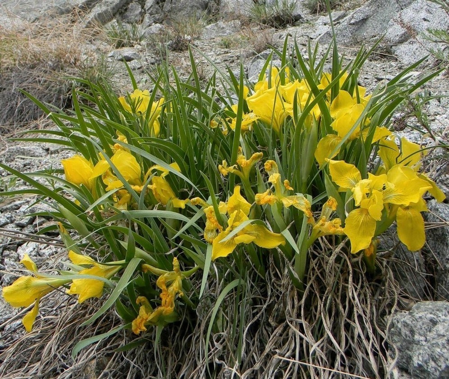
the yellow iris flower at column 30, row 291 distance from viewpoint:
63.1 centimetres
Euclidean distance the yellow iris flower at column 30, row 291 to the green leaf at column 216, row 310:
19.5 centimetres
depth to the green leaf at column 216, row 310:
60.6 centimetres
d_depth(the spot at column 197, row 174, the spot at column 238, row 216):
16.2 centimetres
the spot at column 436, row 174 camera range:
76.5 centimetres
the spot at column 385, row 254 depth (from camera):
67.5 centimetres
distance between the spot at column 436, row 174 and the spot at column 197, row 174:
30.1 centimetres
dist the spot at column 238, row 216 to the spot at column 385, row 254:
18.5 centimetres
